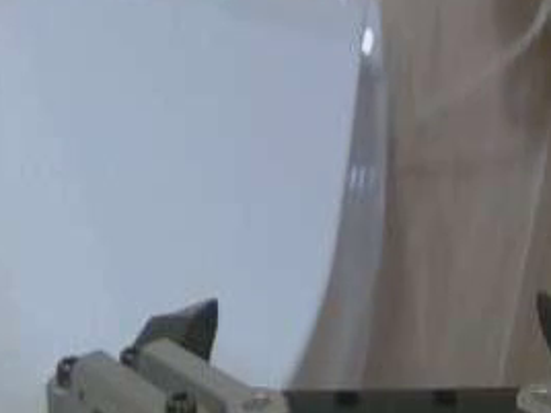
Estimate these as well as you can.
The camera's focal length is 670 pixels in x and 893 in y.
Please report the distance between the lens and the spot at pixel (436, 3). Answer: The spot at pixel (436, 3) sits 827 mm from the camera.
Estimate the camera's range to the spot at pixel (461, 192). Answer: The camera sees the spot at pixel (461, 192) at a depth of 863 mm.
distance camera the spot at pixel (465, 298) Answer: The range from the camera to the spot at pixel (465, 298) is 890 mm.
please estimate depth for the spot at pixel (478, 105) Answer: The range from the camera to the spot at pixel (478, 105) is 835 mm.
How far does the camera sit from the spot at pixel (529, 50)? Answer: From the viewpoint of this photo, the spot at pixel (529, 50) is 810 mm away.
